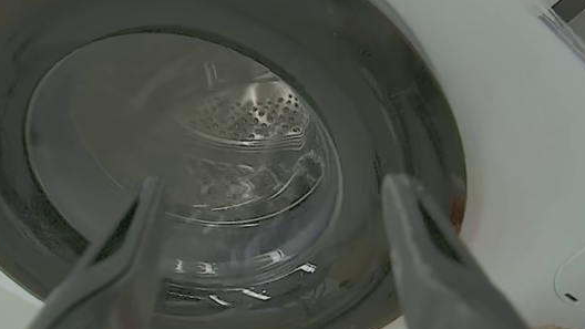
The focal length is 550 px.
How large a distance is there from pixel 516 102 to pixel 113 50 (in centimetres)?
34.2

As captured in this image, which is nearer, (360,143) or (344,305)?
(360,143)

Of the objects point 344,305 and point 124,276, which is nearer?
point 124,276

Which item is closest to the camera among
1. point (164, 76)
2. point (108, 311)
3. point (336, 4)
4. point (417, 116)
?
point (108, 311)

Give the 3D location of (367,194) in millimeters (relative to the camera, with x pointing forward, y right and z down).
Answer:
(480, 64, 26)

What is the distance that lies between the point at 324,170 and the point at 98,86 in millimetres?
229

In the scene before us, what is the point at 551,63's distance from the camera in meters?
0.426

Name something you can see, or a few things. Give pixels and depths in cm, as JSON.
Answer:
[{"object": "door", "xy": [183, 123], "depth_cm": 55.0}]

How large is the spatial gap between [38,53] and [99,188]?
0.193 m

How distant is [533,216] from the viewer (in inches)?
20.38

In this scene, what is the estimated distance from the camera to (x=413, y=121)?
1.342 feet

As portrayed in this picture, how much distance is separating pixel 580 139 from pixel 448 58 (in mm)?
140

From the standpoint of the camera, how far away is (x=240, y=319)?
601 millimetres

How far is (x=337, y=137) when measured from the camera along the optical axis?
45.3cm

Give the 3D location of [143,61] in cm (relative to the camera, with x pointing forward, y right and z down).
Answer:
(49.4, -13.7, -9.5)

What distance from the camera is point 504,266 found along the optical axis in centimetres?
55.8

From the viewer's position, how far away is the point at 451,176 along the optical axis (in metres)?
0.433

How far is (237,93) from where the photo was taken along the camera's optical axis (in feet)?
1.726
